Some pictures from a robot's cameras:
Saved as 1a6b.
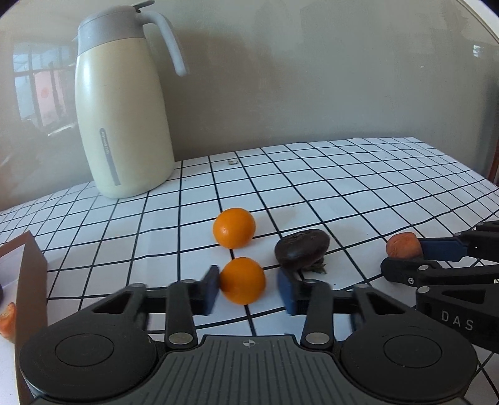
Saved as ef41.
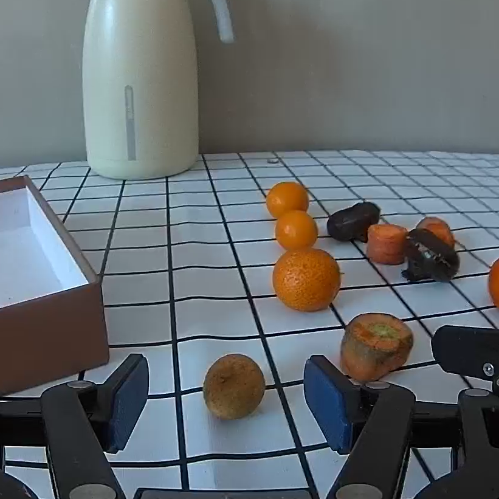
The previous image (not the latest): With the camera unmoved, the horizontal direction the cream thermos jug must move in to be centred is right.
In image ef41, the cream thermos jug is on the left.
